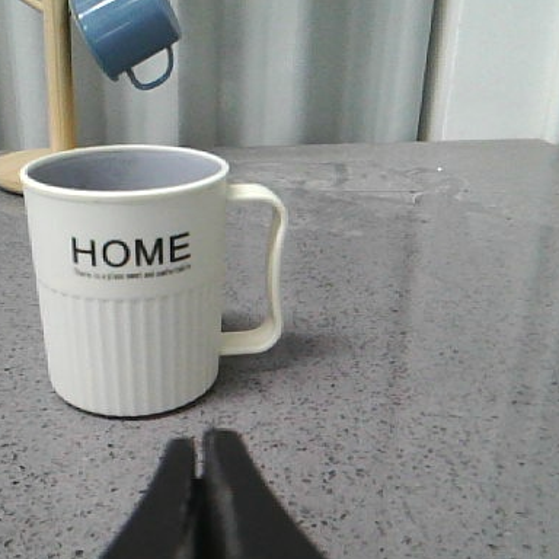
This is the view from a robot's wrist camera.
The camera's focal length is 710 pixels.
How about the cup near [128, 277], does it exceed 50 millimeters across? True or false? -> True
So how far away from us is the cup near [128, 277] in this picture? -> 0.268 meters
